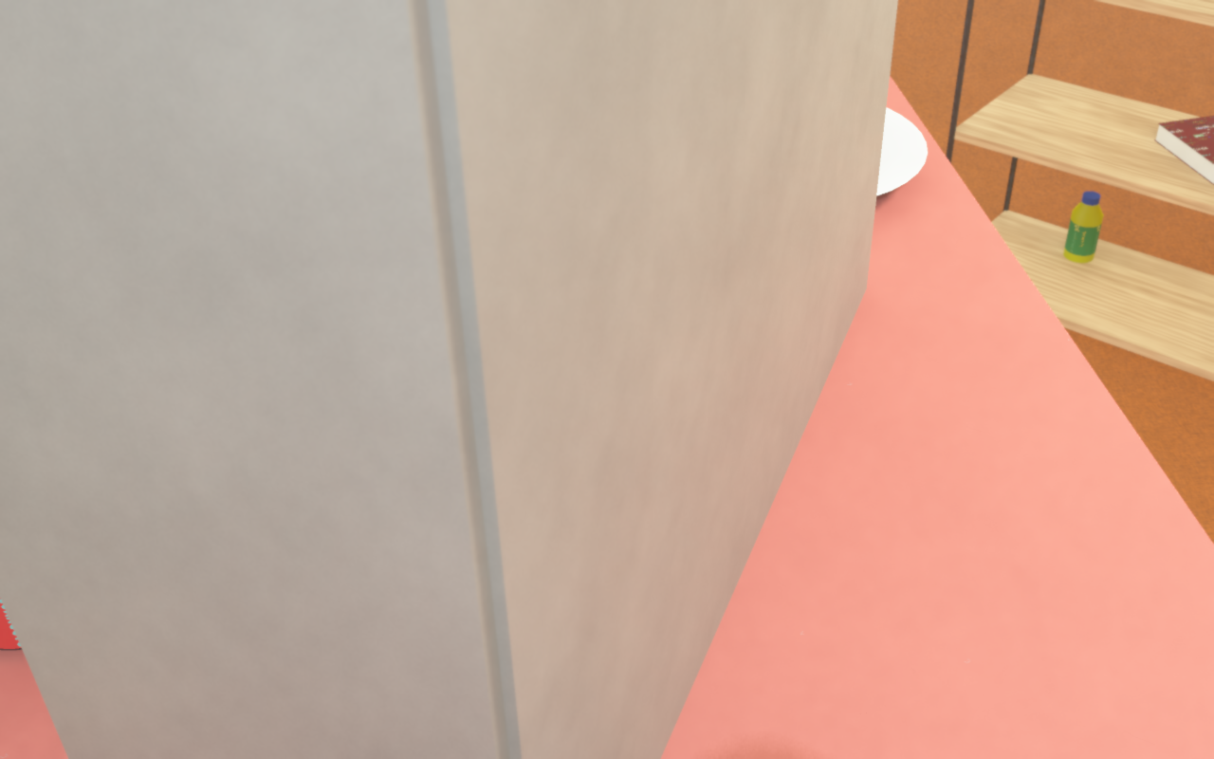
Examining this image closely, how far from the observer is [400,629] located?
0.311m

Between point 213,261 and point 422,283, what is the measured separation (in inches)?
1.90

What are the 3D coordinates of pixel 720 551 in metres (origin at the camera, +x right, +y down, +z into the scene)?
(0.044, 0.067, 0.513)

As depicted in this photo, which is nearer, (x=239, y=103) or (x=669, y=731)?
(x=239, y=103)

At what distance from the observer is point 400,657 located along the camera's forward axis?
0.317 m

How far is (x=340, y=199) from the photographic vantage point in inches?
9.52

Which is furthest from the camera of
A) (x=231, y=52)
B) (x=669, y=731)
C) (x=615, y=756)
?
(x=669, y=731)

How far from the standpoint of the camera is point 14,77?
0.838ft

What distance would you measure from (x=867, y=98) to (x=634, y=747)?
33.1 cm

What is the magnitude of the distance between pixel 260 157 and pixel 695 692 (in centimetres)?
33.1

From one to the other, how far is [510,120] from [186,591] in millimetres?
162

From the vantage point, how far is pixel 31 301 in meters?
0.293

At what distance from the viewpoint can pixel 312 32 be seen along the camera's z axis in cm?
22.3

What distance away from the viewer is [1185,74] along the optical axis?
9.984ft

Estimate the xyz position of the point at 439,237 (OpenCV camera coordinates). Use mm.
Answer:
(-31, -26, 240)

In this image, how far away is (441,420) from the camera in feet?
0.870

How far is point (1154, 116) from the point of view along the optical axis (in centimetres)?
220.5

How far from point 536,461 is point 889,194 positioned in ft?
1.912

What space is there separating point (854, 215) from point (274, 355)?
16.99 inches

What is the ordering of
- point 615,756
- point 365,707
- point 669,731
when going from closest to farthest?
point 365,707 → point 615,756 → point 669,731

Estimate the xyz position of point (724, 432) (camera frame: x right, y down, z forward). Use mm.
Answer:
(43, 19, 477)

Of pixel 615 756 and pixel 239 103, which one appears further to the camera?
pixel 615 756

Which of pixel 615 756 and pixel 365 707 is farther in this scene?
pixel 615 756
